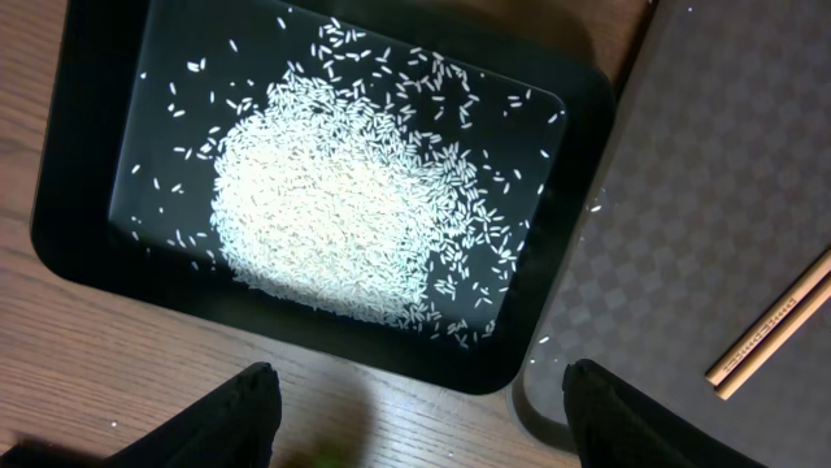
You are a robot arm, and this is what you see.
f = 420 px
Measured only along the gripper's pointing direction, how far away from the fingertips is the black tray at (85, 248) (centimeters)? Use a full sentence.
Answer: The along-axis distance from the fingertips to the black tray at (85, 248) works out to 14.1 centimeters.
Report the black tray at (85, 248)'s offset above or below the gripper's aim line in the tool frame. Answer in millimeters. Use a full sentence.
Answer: The TCP, moving up or down in the gripper's own frame to center on the black tray at (85, 248), needs to go 41 millimeters down.
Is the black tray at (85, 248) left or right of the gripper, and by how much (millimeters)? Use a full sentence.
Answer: Compared with the fingertips, the black tray at (85, 248) sits off to the side by 192 millimeters left.
